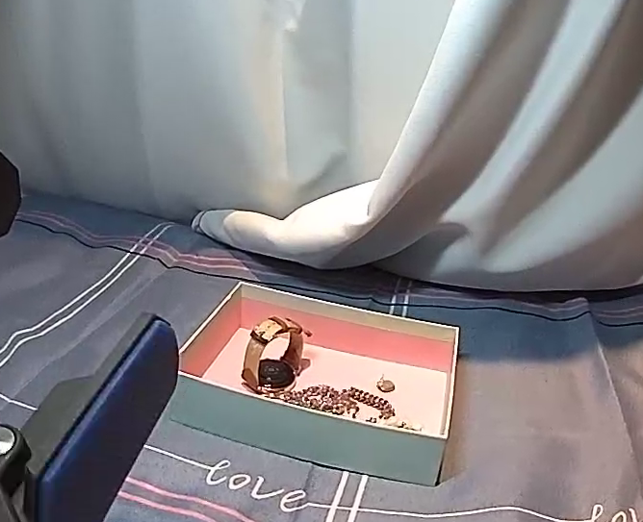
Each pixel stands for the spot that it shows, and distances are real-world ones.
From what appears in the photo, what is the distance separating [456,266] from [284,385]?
22.3cm

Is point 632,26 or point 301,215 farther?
point 301,215

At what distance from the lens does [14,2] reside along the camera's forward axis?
1.897ft

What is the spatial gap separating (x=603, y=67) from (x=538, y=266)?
8.29 inches

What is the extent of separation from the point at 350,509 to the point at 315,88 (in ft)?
1.448

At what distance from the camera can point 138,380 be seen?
4.26 inches

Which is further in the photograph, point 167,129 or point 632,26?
point 167,129

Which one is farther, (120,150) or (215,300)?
(120,150)

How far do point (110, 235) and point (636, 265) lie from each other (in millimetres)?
626

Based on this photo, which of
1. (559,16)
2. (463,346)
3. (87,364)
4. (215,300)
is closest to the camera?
(559,16)

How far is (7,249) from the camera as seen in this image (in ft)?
2.147

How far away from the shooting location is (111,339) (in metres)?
0.527

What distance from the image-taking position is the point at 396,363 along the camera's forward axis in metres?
0.536

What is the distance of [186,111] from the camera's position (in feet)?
2.110

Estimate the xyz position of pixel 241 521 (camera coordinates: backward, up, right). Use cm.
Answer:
(-35.0, -16.7, -5.5)

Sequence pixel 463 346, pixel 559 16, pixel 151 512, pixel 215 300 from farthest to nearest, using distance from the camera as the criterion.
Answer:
1. pixel 215 300
2. pixel 463 346
3. pixel 559 16
4. pixel 151 512

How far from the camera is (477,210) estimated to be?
531 millimetres

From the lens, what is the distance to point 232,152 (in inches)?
26.55

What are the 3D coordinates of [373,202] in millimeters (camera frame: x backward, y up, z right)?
(-509, 50, 45)

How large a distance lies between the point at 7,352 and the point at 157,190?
0.329 m

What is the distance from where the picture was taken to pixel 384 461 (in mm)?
397

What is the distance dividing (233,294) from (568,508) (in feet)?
1.067

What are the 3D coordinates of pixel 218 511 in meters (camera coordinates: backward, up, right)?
(-0.355, -0.162, -0.069)
